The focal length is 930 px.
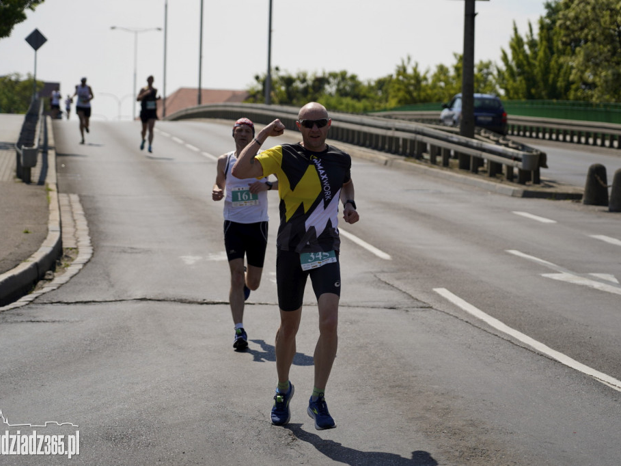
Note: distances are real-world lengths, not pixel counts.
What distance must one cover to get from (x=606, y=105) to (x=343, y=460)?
3978 centimetres

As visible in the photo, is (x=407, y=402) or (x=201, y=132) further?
(x=201, y=132)

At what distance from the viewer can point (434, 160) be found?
83.9 feet

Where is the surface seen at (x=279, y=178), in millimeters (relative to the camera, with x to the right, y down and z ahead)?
(-197, -341, 5811)

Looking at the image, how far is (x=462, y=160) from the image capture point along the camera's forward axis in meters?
24.0

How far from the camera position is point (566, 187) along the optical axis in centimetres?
2110

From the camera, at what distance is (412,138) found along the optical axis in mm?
26394

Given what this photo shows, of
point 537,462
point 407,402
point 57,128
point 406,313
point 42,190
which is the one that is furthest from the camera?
point 57,128

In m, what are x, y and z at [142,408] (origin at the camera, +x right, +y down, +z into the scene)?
(-1.08, 1.13, 5.97)

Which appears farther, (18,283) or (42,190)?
(42,190)

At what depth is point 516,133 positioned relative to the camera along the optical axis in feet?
153

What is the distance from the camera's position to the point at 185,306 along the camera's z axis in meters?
9.50

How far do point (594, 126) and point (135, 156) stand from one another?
19809mm

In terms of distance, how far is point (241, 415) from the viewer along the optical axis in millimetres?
5880

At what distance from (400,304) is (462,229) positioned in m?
5.87

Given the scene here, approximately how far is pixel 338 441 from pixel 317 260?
1097 millimetres

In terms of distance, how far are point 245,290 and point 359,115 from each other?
23.0 meters

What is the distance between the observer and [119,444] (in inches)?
209

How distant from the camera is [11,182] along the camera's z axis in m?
18.3

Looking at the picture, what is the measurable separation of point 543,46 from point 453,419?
253 ft

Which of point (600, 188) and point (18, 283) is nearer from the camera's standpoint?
point (18, 283)

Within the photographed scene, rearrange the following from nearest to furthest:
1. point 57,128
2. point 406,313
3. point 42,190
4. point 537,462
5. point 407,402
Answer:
point 537,462 → point 407,402 → point 406,313 → point 42,190 → point 57,128

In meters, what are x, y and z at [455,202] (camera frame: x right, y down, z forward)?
(2.93, -0.62, 18.72)
